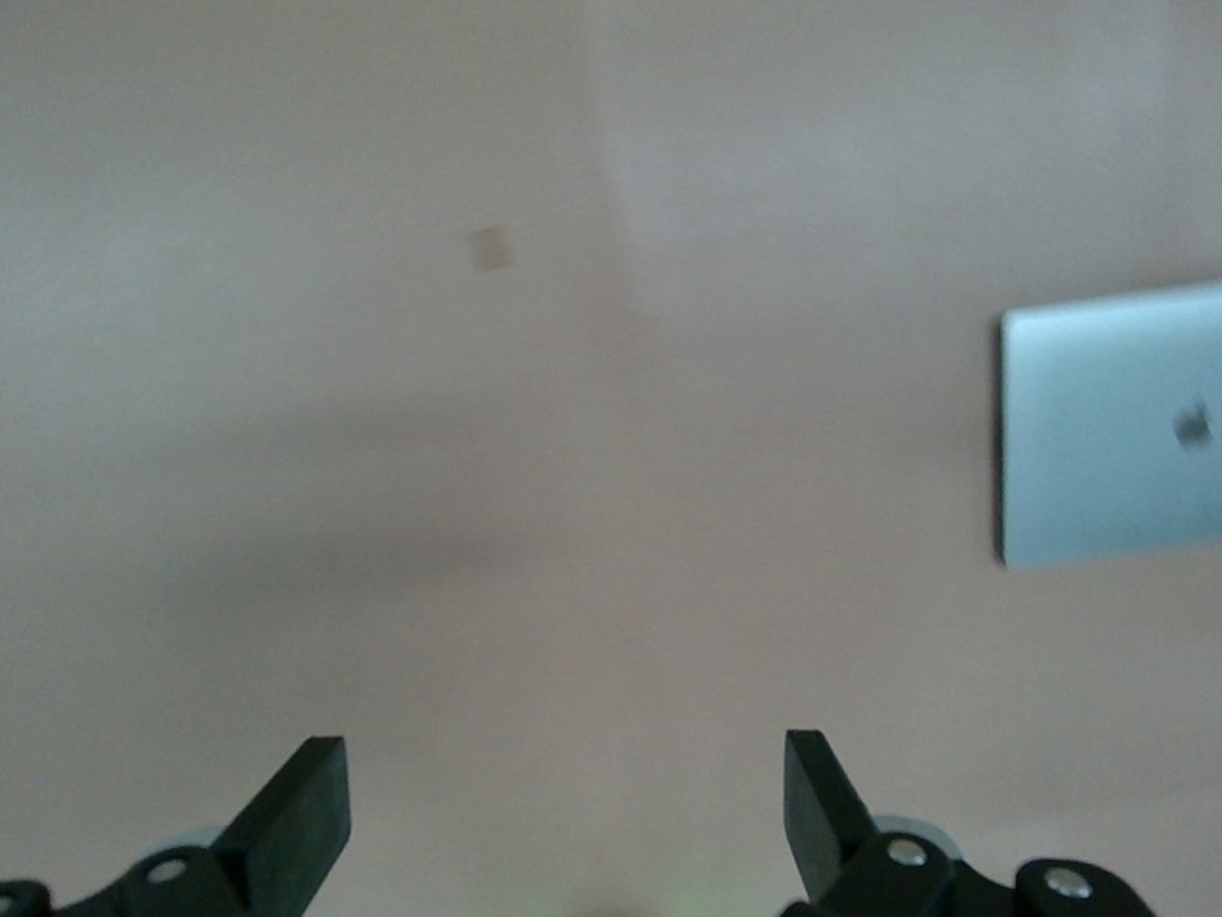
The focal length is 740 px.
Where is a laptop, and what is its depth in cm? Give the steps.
Pixel: (1110, 400)
Edge pixels: (1110, 297), (1110, 554)
Span in the image = 554 − 297 = 257 px
Actual span ≈ 21.3 cm
Distance = focal length × actual span / span in the image = 740 × 21.3 / 257 = 61.3 cm
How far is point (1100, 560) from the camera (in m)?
0.62
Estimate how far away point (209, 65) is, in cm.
49.3
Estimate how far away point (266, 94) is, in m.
0.50
